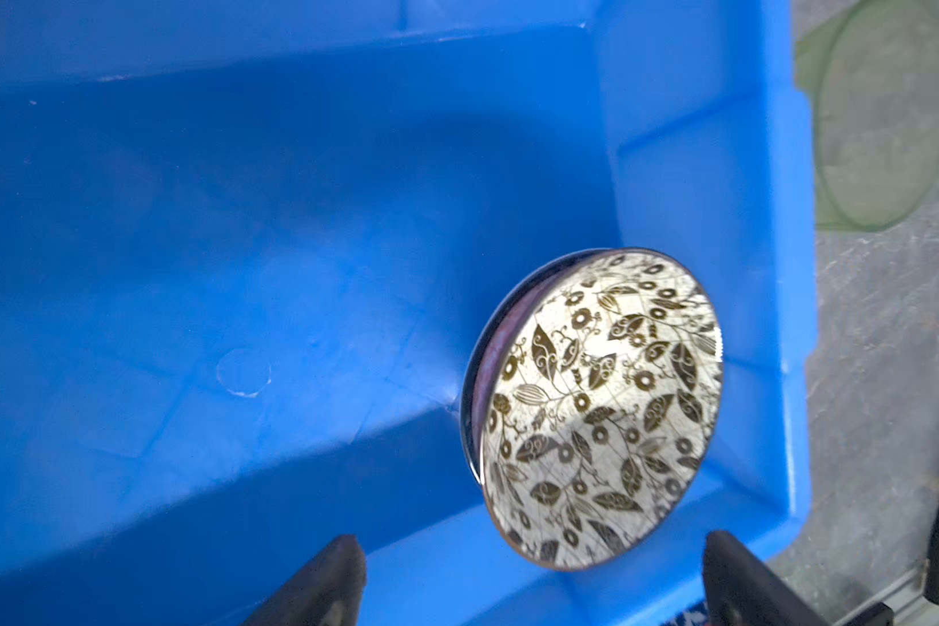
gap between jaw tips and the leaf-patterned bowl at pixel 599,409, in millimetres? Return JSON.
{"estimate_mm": 114}
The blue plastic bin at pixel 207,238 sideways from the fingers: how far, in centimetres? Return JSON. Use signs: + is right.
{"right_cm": -12.9}
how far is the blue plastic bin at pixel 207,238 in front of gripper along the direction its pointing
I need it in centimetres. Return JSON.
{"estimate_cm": 10.0}
